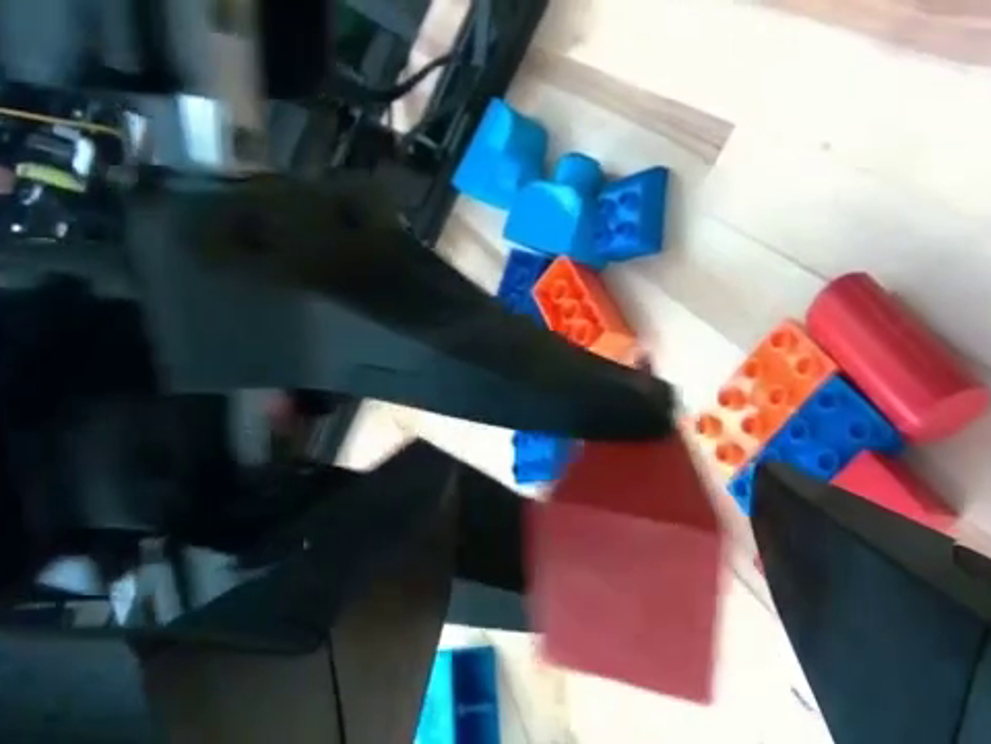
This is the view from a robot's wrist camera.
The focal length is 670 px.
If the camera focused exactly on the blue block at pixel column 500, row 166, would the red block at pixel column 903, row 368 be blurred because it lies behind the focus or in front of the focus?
in front of the focus

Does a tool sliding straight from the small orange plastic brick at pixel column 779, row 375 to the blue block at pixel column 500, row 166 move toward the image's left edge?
yes

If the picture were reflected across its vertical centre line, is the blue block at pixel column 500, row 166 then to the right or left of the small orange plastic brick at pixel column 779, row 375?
right

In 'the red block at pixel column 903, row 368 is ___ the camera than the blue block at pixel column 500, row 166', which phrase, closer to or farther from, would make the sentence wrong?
farther from

